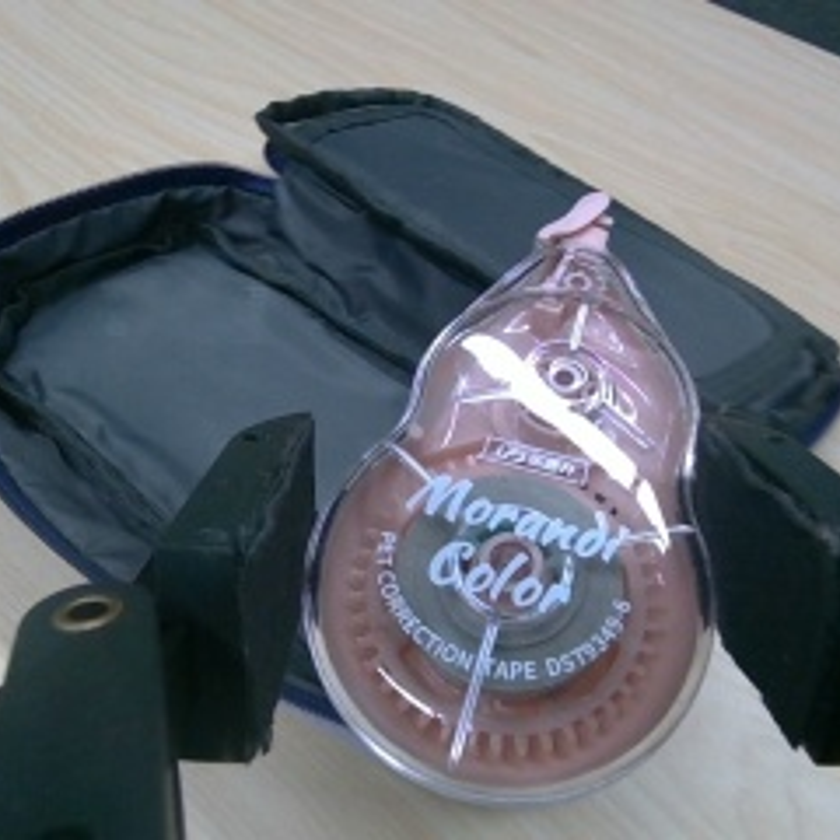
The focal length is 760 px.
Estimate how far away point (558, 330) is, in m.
0.10
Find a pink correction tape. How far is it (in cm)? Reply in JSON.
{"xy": [512, 582], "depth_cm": 7.9}
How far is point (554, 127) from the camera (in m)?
0.34
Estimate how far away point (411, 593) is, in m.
0.08
